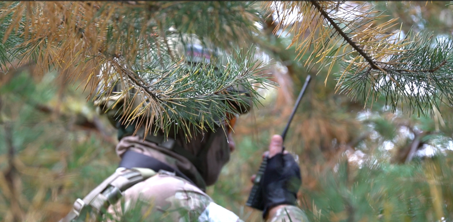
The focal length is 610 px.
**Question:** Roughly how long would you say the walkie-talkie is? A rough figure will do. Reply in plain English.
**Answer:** It measures roughly 28 cm.

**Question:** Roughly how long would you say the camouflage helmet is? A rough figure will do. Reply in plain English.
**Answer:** It measures roughly 23 cm.

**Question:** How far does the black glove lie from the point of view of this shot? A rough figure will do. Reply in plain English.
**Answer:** The depth is 117 cm.

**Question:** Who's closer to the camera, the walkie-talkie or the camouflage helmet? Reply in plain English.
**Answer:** The closer one is the camouflage helmet.

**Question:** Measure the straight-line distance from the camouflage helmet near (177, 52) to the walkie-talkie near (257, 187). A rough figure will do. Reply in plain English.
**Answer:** They're about 33 cm apart.

